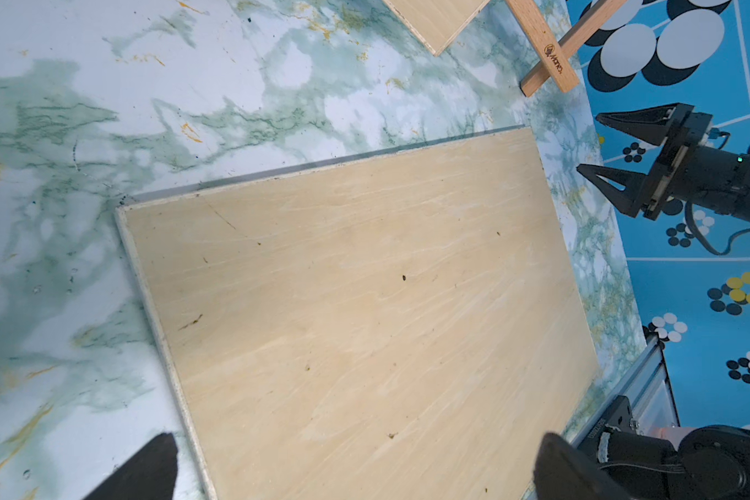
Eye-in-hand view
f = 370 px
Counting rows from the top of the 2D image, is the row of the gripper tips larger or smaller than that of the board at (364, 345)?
Larger
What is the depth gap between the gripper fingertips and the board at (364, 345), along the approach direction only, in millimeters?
Approximately 131 millimeters
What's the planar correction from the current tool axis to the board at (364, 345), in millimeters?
Right by 11 millimeters, down by 81 millimeters
